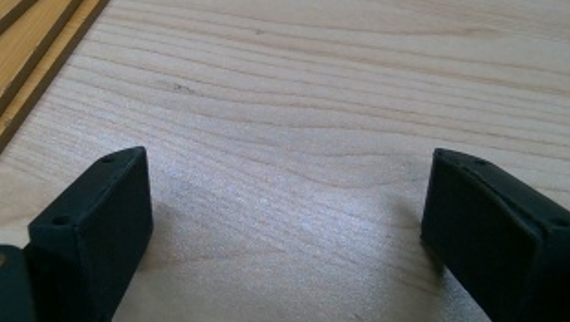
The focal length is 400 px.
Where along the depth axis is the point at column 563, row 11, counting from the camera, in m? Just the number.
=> 0.152
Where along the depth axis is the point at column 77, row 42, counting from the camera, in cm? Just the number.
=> 12.9
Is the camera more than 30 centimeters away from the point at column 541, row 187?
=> No
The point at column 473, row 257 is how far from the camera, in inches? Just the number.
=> 3.0
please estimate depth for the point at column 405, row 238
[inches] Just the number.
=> 4.2
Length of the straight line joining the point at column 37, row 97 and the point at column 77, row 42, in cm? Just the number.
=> 2.5
